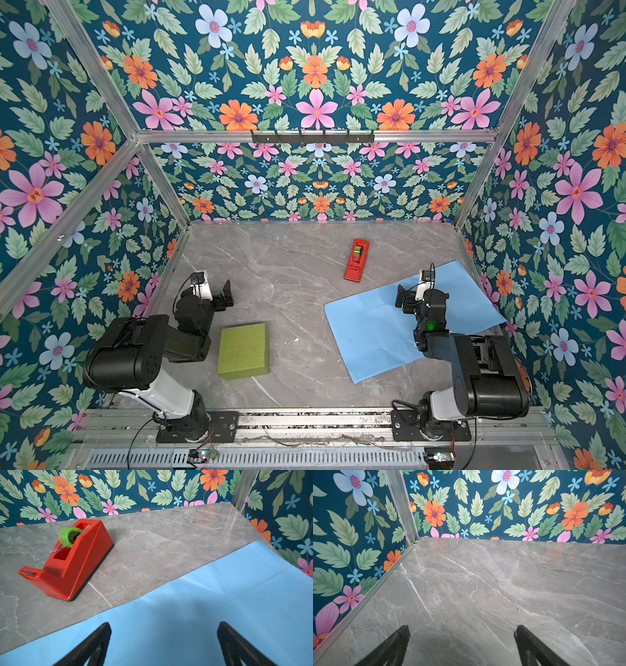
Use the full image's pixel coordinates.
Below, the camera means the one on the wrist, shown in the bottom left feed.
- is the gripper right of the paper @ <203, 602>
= No.
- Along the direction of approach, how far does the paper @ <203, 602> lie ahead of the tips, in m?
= 0.07
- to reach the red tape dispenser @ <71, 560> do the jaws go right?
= No.
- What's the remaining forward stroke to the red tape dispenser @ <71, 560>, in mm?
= 111
